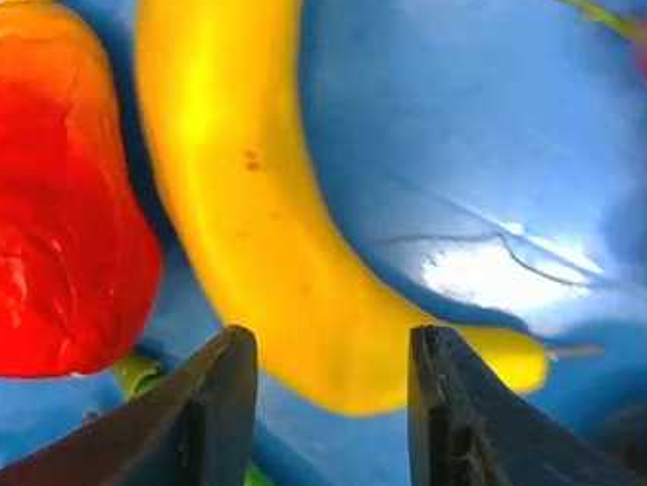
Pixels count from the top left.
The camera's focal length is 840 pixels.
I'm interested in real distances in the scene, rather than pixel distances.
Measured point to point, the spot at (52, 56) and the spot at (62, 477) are 0.105 m apart.
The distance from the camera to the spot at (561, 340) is 0.207 m.
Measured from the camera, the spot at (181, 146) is 0.158 m away.
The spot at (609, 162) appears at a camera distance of 0.195 m.
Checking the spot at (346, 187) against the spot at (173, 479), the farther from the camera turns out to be the spot at (346, 187).
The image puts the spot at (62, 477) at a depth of 0.080 m.
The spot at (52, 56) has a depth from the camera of 0.163 m.
